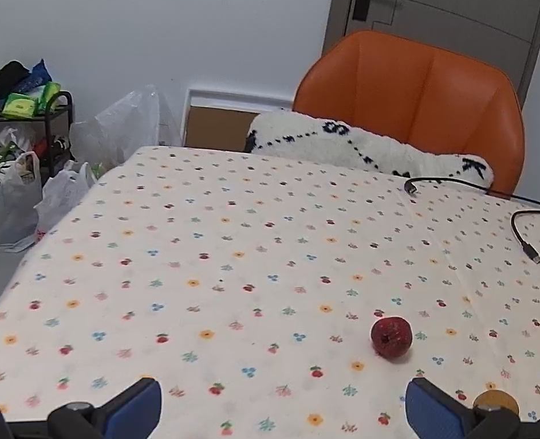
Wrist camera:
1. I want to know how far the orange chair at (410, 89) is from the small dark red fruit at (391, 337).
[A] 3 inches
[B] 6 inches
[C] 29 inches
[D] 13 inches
C
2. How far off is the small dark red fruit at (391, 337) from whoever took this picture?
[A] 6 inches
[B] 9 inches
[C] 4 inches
B
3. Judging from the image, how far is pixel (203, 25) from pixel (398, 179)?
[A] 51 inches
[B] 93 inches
A
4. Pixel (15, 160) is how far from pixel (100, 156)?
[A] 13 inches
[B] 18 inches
A
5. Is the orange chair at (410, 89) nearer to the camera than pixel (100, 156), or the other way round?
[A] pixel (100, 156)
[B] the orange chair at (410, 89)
B
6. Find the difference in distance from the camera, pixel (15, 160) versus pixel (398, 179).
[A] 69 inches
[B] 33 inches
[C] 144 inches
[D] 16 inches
B
